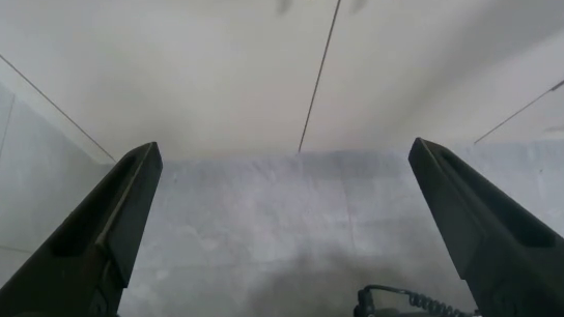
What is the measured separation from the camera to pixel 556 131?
29.42 inches

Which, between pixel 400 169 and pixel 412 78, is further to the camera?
pixel 400 169

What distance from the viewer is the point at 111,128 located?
0.54 m

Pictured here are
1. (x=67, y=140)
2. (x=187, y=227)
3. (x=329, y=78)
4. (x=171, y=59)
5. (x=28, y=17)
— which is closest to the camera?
(x=28, y=17)

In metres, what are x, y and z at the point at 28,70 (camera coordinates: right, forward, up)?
(-0.315, 0.397, 0.109)

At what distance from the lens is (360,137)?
690 millimetres

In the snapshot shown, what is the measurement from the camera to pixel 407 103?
0.58 metres

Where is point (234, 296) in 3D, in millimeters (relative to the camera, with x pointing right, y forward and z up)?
(-104, 715, -301)

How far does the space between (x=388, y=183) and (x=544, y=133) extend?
34.2cm

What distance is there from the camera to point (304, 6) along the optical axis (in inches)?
14.25

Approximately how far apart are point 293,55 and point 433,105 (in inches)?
11.63

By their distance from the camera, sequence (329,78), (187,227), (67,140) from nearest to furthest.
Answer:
(329,78) → (67,140) → (187,227)

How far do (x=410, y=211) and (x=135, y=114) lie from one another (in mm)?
639

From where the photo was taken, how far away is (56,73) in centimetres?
40.6

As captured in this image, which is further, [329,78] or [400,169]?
[400,169]

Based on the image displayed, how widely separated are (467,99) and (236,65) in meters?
0.40

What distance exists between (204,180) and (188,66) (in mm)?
413

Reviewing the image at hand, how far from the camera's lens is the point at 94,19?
1.115ft

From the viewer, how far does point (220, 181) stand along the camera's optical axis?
2.627 ft

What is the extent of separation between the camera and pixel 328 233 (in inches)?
30.54

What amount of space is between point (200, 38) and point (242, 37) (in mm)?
48

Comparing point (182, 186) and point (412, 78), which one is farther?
point (182, 186)

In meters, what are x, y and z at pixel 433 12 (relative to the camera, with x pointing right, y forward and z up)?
(0.170, 0.392, 0.164)
